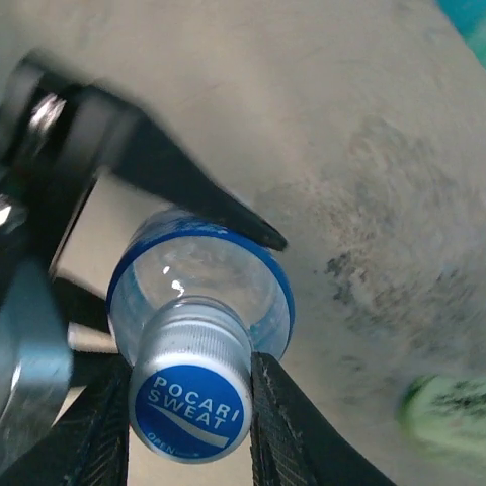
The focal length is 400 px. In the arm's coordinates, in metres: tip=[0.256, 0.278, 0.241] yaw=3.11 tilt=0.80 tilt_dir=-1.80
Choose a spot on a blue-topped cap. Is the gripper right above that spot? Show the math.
Blue-topped cap: at (188, 406)
Spot straight below the gripper: (135, 365)
Gap right in the picture: about -0.003 m
Gap up in the picture: about -0.006 m
Picture right, in the arm's axes = (cos(yaw), sin(yaw)) = (cos(3.11), sin(3.11)) = (-1.000, 0.032)
Picture up, in the arm's axes = (-sin(yaw), cos(yaw)) = (-0.032, -1.000)
Move = gap right * picture right + gap up * picture up = -0.003 * (-1.000, 0.032) + (-0.006) * (-0.032, -1.000) = (0.003, 0.006) m
Goal = tip + move = (0.256, 0.278) + (0.003, 0.006) = (0.259, 0.284) m
Length of the move = sqrt(0.003^2 + 0.006^2) = 0.007 m
Lined up (within 0.02 m)? 0.007 < 0.02, so yes
